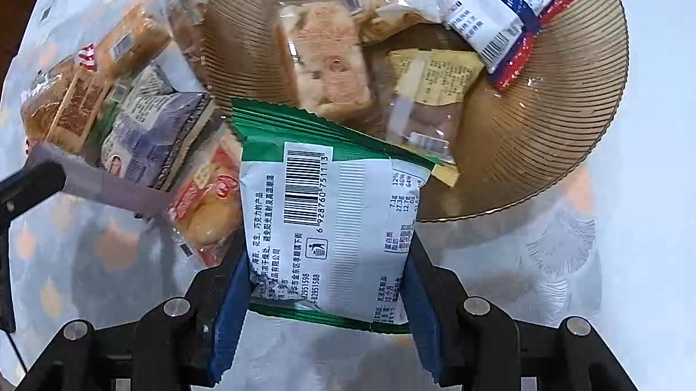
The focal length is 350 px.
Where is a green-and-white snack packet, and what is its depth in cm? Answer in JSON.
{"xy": [331, 196], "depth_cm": 10.0}
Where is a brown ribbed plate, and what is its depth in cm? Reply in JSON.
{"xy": [522, 139], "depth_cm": 19.7}
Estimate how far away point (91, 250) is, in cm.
28.6
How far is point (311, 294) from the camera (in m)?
0.102
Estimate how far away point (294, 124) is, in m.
0.103
